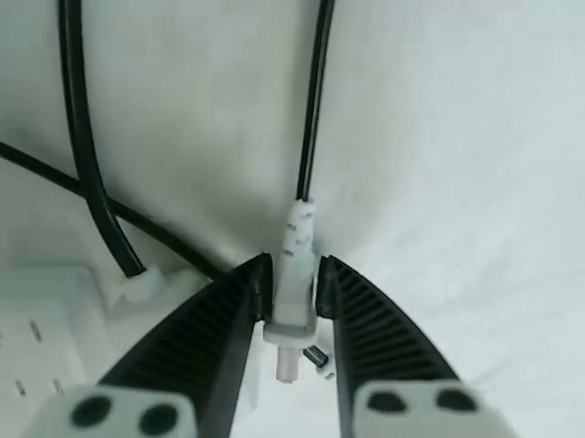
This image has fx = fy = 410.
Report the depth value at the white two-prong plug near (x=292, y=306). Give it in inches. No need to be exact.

5

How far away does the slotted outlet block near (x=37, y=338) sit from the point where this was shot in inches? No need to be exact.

5

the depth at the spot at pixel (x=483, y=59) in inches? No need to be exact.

4

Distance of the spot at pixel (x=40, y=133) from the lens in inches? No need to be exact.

4

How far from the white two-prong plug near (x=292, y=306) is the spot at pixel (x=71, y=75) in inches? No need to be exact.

3

